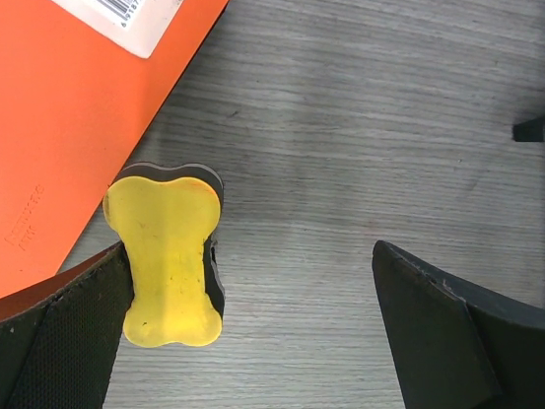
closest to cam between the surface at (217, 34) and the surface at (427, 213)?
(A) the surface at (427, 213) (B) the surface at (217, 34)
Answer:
B
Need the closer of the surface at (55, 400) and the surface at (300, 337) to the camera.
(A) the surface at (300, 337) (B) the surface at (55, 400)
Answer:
B
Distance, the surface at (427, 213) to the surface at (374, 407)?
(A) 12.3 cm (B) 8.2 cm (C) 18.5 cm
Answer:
A
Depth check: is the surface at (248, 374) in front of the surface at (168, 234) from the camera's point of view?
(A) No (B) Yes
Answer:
A
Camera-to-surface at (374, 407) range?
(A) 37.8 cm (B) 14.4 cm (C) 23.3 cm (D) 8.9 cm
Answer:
C
